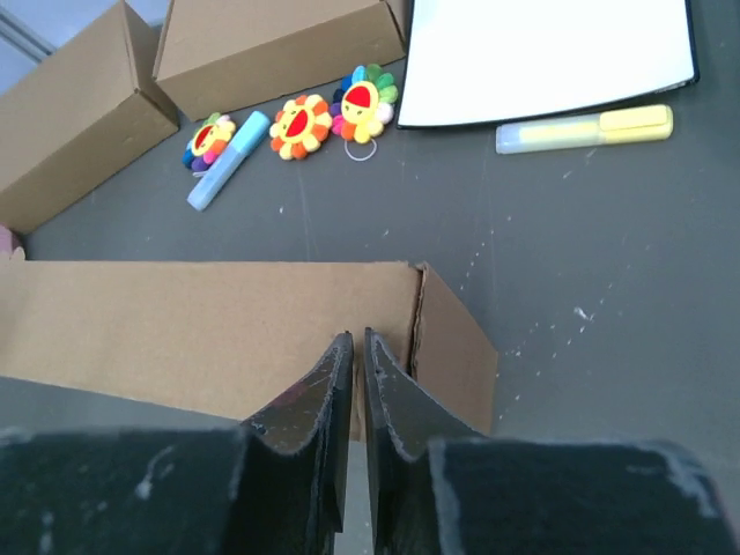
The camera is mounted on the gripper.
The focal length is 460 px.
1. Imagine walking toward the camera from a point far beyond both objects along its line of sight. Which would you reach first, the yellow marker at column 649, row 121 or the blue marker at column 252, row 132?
the blue marker
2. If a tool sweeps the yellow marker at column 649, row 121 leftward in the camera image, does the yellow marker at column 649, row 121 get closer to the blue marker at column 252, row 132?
yes
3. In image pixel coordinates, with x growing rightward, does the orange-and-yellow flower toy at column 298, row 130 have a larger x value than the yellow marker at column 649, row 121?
no
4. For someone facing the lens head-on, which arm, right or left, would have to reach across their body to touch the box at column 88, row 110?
left
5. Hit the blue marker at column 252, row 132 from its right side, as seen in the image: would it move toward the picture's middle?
no
